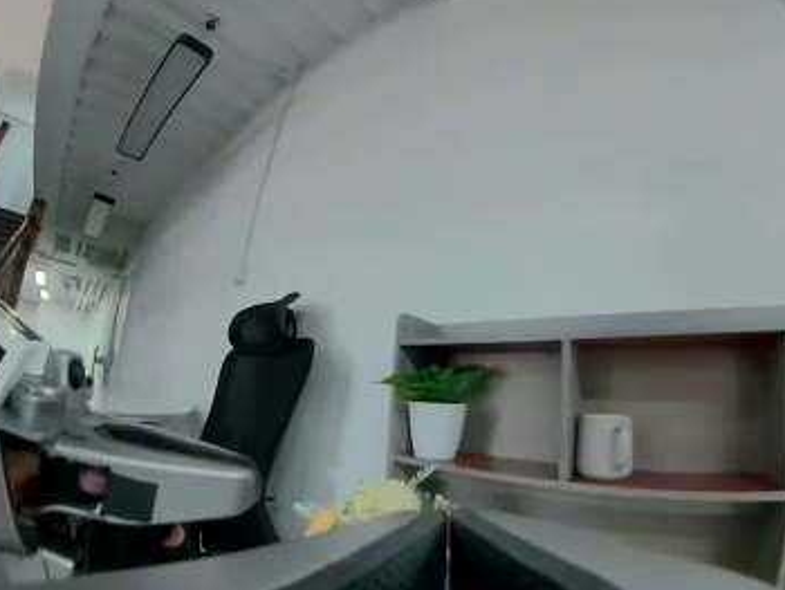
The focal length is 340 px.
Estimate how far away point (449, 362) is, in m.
0.704
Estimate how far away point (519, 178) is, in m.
0.698
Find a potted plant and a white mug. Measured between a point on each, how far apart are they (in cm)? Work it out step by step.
Potted plant: pixel (438, 395), depth: about 57.0 cm
White mug: pixel (606, 436), depth: about 43.9 cm
Difference in the image plane: about 24.0 cm
Depth difference = 57.0 - 43.9 = 13.1 cm
Distance = sqrt(difference in the image plane^2 + depth difference^2) = sqrt(24.0^2 + 13.1^2) = 27.3 cm
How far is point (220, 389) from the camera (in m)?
0.989
